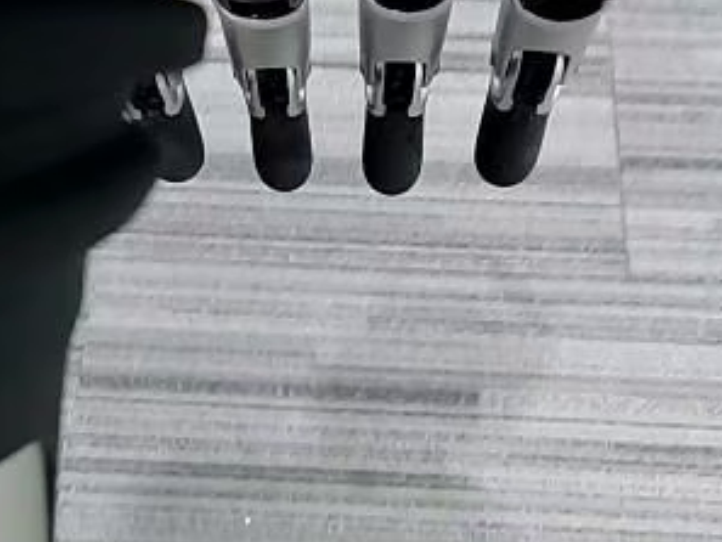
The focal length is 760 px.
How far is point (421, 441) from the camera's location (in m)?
0.591

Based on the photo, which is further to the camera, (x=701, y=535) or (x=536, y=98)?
(x=701, y=535)

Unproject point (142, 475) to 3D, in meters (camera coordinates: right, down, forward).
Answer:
(-0.169, 0.158, 0.575)

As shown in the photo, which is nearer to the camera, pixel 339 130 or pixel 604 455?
pixel 604 455

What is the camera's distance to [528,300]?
64.1 cm

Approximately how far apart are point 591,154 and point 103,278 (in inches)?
17.38

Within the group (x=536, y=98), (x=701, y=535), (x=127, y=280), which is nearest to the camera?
(x=536, y=98)

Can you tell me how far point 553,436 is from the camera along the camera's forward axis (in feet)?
1.956

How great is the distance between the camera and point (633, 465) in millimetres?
589

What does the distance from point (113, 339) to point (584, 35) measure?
54.4cm

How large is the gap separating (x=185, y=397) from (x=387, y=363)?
0.542ft

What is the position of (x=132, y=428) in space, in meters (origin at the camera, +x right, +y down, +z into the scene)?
(-0.180, 0.125, 0.589)

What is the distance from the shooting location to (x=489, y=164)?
18.0 cm

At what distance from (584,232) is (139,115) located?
58.5cm

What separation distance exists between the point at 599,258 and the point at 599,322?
57 mm

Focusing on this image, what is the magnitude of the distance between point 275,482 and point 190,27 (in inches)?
21.38

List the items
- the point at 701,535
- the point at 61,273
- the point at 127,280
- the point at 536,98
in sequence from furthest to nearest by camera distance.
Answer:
the point at 127,280
the point at 701,535
the point at 536,98
the point at 61,273

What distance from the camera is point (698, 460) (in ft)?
1.943

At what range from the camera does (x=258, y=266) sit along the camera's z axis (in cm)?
64.6

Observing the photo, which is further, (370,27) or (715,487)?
(715,487)

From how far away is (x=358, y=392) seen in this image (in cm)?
60.5

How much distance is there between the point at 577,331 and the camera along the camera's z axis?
63.1 cm

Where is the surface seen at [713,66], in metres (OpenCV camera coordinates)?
(0.327, -0.187, 0.741)
